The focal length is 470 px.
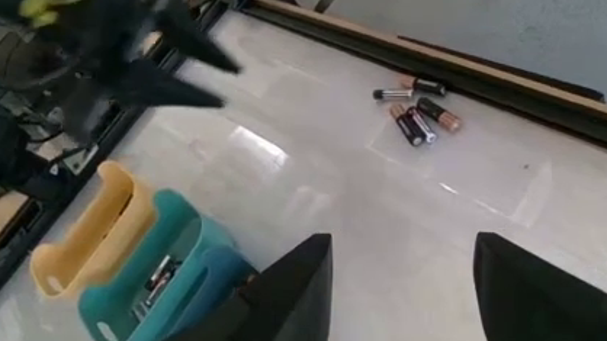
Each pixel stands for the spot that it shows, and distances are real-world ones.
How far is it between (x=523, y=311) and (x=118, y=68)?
35.6 centimetres

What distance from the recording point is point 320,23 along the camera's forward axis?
1.946 feet

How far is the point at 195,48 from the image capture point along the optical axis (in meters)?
0.417

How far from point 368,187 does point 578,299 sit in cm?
38.7

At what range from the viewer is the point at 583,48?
4.237 feet

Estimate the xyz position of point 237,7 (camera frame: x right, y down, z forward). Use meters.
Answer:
(-0.092, -0.233, 0.697)

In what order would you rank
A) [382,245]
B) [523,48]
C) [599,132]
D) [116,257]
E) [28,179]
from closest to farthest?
[599,132] → [382,245] → [116,257] → [28,179] → [523,48]

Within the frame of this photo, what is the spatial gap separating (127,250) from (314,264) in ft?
1.631

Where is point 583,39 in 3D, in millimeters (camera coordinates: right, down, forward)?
(820, -386, 1302)

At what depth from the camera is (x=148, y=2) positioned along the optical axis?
378mm

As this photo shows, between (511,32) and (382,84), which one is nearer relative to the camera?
(382,84)

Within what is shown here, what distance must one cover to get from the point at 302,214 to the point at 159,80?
0.185 meters

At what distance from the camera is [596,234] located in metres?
0.321

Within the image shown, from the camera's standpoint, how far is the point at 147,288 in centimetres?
53.5

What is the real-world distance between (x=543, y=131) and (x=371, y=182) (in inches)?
6.39

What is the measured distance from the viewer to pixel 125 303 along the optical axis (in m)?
0.533

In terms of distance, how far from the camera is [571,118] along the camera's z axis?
1.193 feet

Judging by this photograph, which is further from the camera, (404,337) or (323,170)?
(323,170)

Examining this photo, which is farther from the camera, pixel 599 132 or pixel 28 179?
pixel 28 179

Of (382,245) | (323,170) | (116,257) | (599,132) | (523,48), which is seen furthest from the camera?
(523,48)

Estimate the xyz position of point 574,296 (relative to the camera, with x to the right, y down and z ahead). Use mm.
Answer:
(41, 19, 68)

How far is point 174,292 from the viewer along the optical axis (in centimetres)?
45.3

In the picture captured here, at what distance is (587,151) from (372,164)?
192 millimetres
